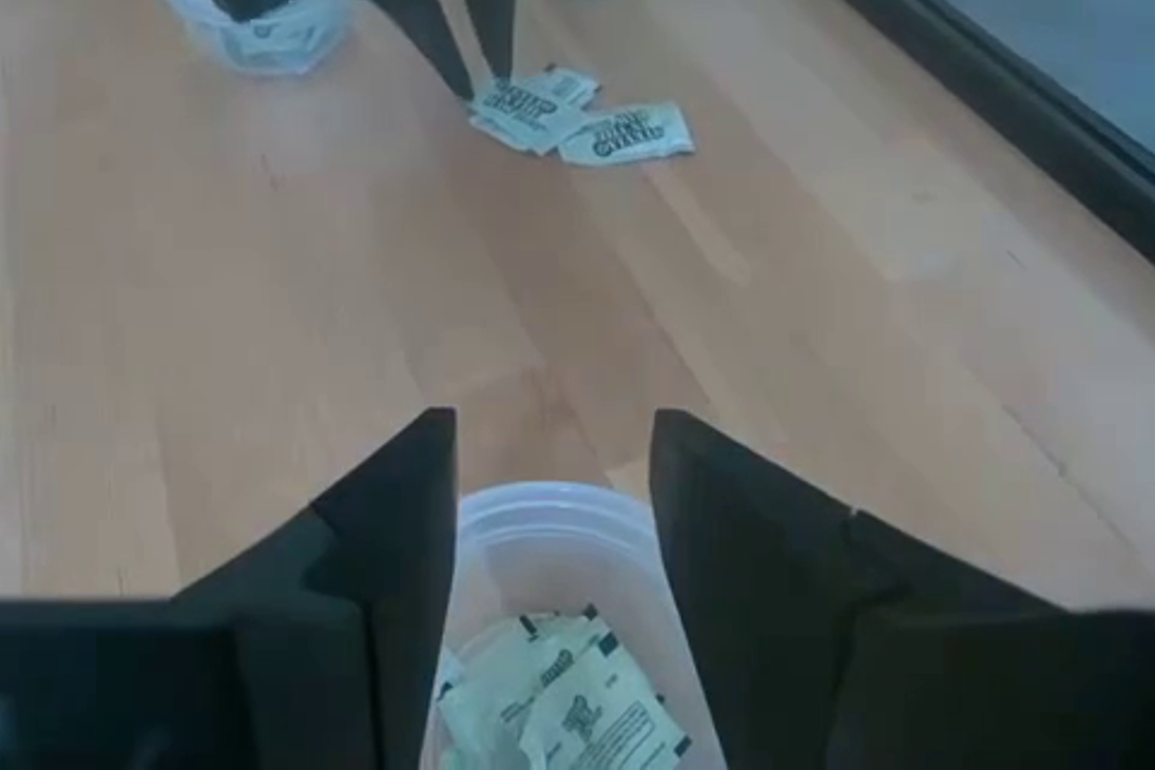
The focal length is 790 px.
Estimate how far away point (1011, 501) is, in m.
0.252
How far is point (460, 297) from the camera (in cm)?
30.7
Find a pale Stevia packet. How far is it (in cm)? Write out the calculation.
Position in the image: (634, 133)
Endpoints: (559, 144), (687, 125)
Size in the image = √((687 − 559)² + (144 − 125)²) = 129 px
Real size ≈ 6.1 cm
Distance = focal length × real size / size in the image = 790 × 6.1 / 129 = 37.4 cm
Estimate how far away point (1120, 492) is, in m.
0.253
